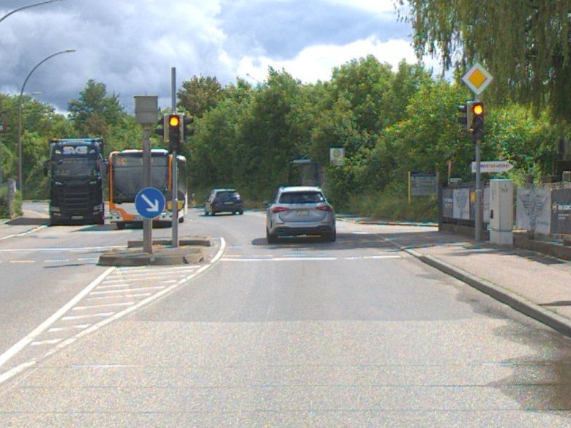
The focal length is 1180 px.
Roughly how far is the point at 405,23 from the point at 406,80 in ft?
81.8

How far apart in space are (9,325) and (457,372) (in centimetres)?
577

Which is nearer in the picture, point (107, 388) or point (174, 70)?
point (107, 388)

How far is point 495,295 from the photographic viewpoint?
1605 cm

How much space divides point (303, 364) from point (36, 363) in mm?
2291

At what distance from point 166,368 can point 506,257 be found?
12.8 metres

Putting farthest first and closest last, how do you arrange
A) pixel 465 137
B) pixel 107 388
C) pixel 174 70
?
1. pixel 465 137
2. pixel 174 70
3. pixel 107 388

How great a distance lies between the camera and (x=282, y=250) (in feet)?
91.9

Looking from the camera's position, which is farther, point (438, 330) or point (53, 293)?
point (53, 293)

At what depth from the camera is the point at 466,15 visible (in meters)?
34.5

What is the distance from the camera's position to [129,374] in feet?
31.5

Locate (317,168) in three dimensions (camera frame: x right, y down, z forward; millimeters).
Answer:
(1925, -2623, 71707)

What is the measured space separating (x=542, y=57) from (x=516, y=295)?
18.3 metres

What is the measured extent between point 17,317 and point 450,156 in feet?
135

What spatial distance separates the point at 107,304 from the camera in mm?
15592

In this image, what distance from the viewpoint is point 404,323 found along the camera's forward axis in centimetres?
1315

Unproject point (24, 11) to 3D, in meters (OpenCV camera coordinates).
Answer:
(-10.08, -7.50, 46.59)

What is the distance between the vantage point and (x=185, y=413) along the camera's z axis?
802cm

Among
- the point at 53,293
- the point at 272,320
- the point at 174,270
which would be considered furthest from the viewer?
the point at 174,270

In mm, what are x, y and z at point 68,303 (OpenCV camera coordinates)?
(-2846, 1122, 15841)

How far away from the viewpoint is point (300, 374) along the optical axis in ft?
31.2

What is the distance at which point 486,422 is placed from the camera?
25.2 feet

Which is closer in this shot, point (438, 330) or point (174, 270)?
point (438, 330)
